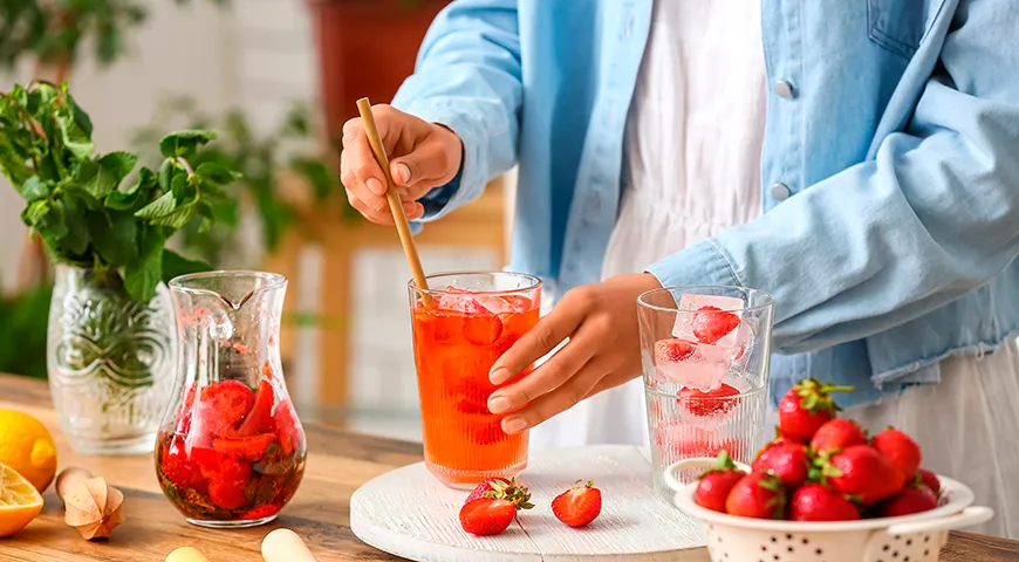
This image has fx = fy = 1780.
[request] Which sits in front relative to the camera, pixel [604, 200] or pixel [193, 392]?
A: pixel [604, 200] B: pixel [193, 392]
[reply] B
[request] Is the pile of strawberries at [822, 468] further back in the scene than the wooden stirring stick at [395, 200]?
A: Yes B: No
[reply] B
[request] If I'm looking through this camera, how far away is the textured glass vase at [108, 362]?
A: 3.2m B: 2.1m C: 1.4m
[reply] C
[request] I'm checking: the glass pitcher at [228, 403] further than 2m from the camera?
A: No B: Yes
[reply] A
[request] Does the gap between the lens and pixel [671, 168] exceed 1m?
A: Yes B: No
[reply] A
